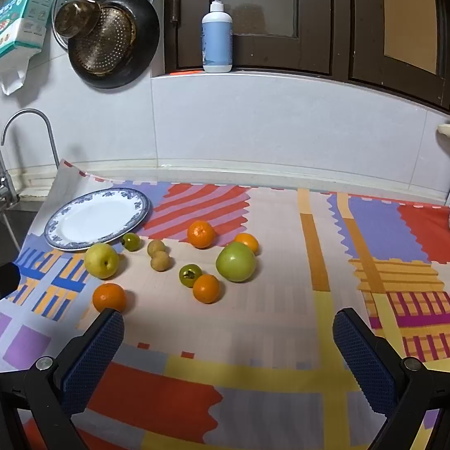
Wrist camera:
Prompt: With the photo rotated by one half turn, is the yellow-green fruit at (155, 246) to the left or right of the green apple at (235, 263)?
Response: right

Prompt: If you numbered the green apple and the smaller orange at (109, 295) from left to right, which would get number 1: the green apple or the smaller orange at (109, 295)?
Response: the smaller orange

